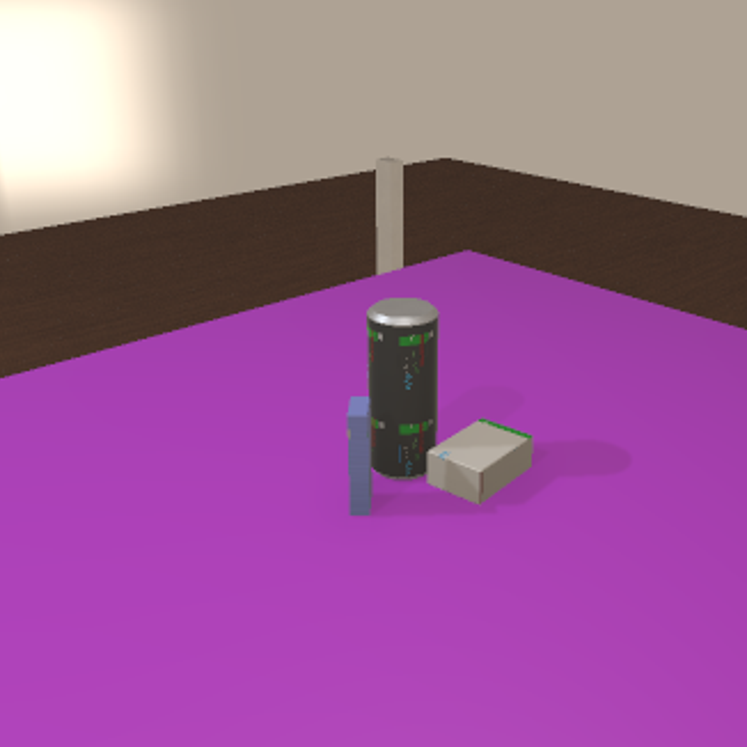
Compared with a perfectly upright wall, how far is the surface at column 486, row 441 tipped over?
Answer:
90 deg
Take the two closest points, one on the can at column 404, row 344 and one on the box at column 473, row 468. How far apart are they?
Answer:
0.6 centimeters
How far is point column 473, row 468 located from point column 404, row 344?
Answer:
10.3 centimeters
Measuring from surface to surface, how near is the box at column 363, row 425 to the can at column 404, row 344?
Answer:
2.2 centimeters
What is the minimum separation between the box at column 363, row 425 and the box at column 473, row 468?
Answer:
4.4 centimeters
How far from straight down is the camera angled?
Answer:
66 deg
